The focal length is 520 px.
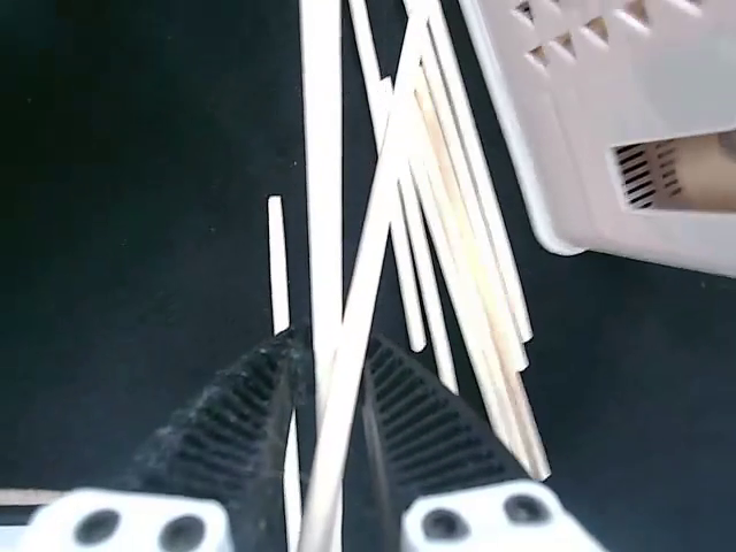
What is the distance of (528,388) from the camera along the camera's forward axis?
0.238 metres

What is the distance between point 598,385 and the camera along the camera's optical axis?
9.67 inches

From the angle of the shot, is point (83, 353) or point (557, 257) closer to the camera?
point (83, 353)

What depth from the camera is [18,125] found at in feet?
0.585

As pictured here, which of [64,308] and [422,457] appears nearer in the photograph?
[422,457]

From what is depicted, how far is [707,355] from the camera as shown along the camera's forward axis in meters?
0.258

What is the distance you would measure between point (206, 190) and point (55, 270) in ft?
0.196

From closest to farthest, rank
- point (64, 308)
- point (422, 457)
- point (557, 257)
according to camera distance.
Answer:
point (422, 457)
point (64, 308)
point (557, 257)

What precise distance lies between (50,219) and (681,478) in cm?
31.1

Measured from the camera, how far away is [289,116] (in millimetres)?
196

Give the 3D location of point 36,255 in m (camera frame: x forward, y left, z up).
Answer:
(0.185, 0.114, 0.005)

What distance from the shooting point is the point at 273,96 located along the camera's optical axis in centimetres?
19.4

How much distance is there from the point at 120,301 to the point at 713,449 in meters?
0.291

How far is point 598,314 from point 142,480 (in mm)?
214

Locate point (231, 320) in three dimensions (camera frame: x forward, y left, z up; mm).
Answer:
(202, 50, -20)

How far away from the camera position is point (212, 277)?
0.650 ft

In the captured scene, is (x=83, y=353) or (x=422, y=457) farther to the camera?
(x=83, y=353)

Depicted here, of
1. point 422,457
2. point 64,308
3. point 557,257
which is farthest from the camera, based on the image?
point 557,257

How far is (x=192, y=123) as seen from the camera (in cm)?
19.0

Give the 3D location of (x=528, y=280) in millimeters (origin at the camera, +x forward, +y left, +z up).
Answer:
(230, -73, -5)

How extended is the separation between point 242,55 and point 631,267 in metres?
0.191

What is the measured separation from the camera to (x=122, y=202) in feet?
0.618
